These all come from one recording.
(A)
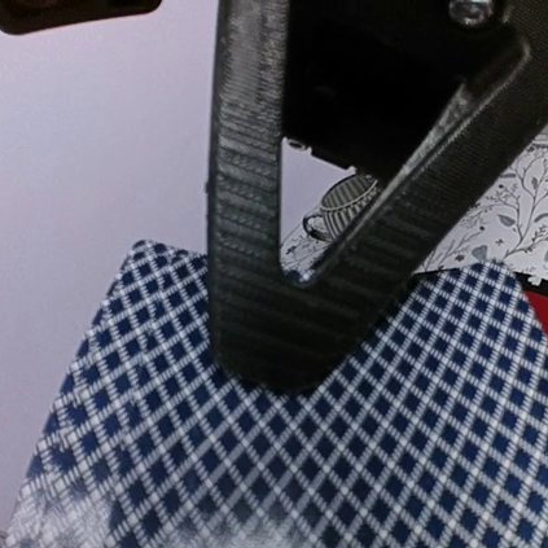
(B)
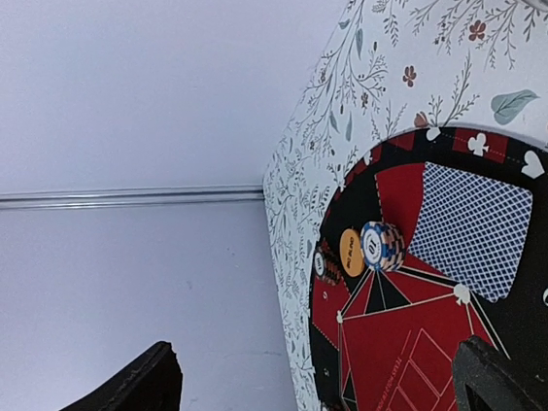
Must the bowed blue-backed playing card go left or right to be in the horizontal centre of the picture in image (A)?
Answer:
Left
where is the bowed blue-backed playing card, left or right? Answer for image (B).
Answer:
Right
